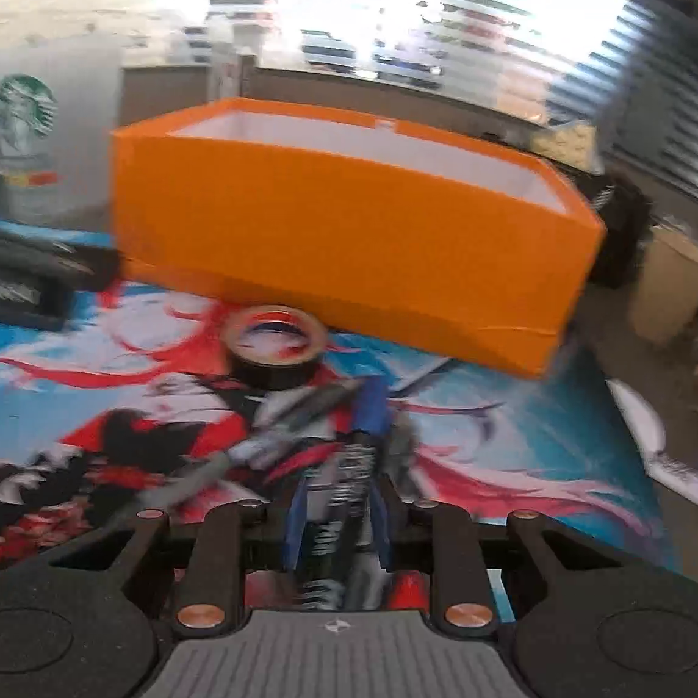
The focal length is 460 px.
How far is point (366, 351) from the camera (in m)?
0.27
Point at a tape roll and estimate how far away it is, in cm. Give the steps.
Location: (291, 365)
Opposite edges: (224, 347), (325, 347)
Size in the image = 325 − 224 = 101 px
Real size ≈ 5.2 cm
Depth = focal length × real size ÷ size in the image = 460 × 5.2 ÷ 101 = 23.7 cm
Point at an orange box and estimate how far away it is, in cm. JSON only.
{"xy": [427, 238], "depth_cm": 22.7}
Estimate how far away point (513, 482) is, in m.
0.20
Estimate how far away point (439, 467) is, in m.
0.21
